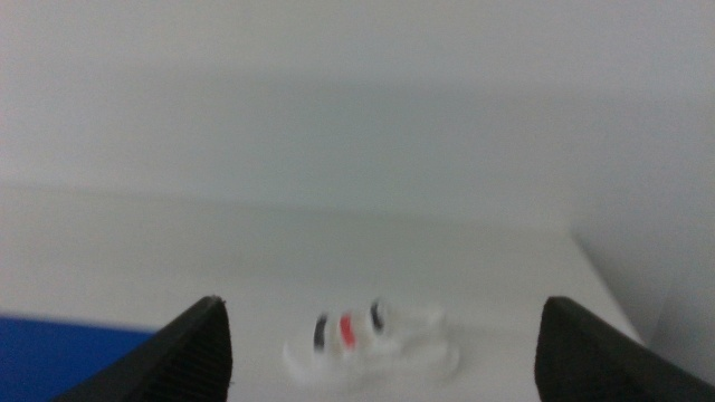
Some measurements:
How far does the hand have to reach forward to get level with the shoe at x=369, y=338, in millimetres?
224 mm in the pointing direction.
